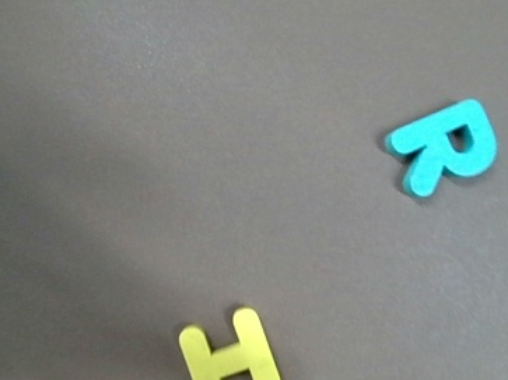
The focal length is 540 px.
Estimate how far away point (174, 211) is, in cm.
20.2
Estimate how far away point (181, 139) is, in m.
0.203
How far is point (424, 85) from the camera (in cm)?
19.9
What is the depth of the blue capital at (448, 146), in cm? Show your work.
Real size ≈ 3.0 cm
Edge pixels: (410, 163), (492, 128)
Size in pixels = √((492 - 410)² + (163 - 128)²) = 89 px
Depth = focal length · real size / size in pixels = 540 · 3.0 / 89 = 18.2 cm
